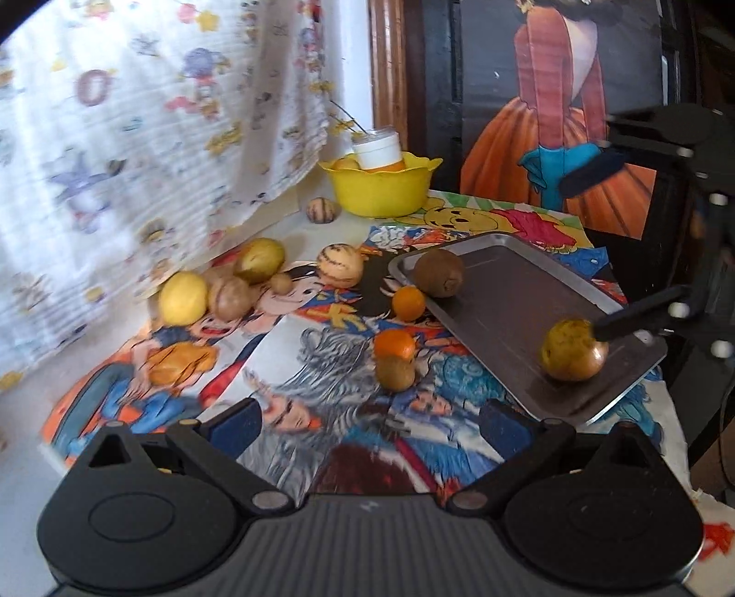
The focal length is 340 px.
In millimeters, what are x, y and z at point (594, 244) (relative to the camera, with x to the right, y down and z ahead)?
(668, -222, 840)

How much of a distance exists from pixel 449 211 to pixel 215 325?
483 mm

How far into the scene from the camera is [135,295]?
0.267m

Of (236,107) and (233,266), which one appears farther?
(233,266)

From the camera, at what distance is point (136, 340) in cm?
30.2

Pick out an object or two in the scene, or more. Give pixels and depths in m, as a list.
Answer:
- desk (285, 348): 0.288 m
- kiwi (438, 273): 0.344 m
- tray (514, 312): 0.335 m
- yellow fruit (573, 350): 0.222 m

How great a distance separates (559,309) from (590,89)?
75.0 cm

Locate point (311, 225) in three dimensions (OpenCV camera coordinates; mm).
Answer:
(-104, -164, 579)

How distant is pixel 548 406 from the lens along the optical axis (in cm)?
22.7

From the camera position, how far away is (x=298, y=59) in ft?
1.378

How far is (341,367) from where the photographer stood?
274mm

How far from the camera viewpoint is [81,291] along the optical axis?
19.9 centimetres

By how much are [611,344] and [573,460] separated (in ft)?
0.881

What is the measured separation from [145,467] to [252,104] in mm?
427

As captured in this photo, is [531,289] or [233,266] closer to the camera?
[531,289]

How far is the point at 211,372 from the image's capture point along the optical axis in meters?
0.274

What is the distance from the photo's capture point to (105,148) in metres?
0.183

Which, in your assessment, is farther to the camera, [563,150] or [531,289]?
[563,150]
